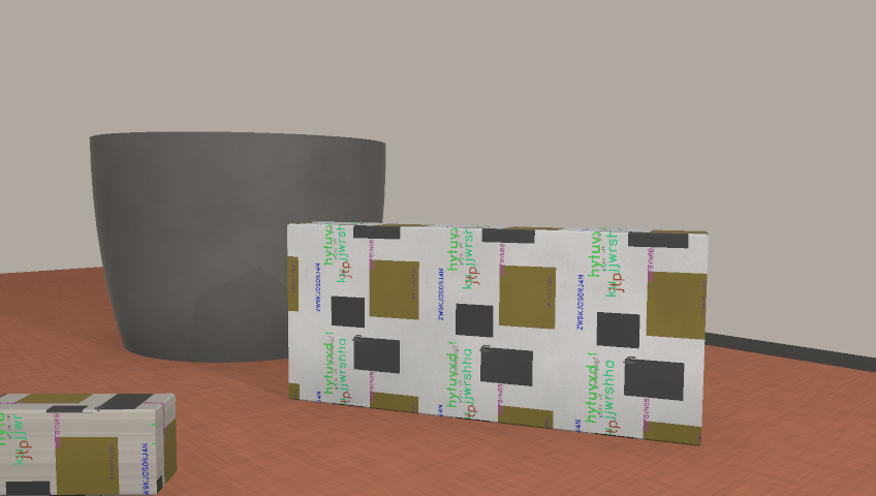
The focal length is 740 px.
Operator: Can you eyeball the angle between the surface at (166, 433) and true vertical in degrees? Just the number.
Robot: 0
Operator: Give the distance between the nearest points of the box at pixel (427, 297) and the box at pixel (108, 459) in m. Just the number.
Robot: 0.100
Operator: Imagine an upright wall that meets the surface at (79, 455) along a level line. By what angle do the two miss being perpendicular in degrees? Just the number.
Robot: 90
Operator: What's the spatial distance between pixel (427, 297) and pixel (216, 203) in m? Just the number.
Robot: 0.158
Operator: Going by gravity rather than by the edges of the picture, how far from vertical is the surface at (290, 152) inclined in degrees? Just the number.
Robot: 1
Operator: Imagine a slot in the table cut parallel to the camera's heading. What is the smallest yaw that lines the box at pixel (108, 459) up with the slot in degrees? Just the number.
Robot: 88
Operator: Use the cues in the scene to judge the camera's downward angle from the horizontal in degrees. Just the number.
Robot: 5
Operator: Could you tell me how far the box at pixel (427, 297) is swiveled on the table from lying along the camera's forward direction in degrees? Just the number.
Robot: 70
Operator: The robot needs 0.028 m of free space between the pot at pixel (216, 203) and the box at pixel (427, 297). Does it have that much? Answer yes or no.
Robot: Yes.
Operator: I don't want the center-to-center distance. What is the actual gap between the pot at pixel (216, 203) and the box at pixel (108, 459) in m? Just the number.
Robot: 0.168
